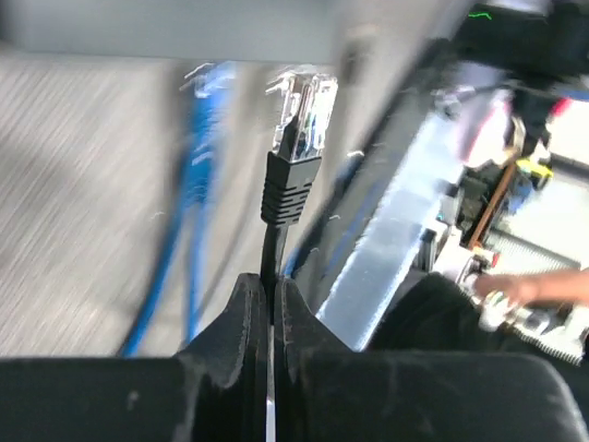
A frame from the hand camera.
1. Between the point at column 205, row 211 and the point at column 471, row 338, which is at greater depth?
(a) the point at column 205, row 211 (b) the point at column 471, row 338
b
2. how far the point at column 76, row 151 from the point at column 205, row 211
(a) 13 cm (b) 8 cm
b
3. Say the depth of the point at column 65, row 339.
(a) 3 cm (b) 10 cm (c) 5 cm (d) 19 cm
d
